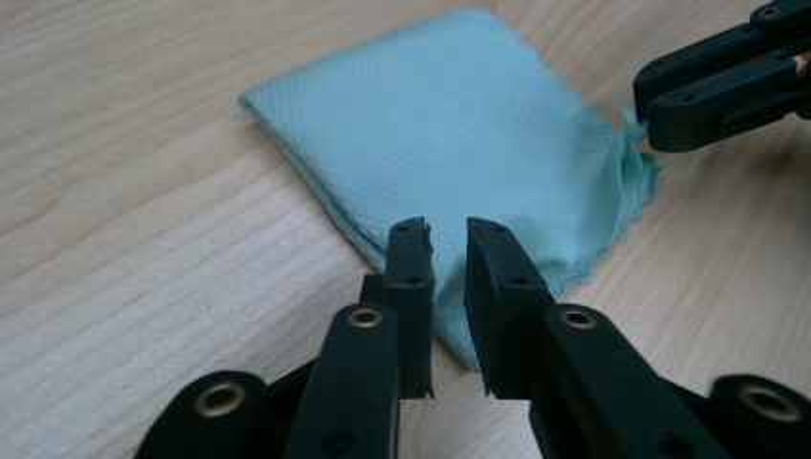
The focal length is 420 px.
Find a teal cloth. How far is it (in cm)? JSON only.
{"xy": [429, 125], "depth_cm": 16.3}
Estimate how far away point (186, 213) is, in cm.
13.3
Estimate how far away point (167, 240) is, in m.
0.127
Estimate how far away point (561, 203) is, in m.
0.158
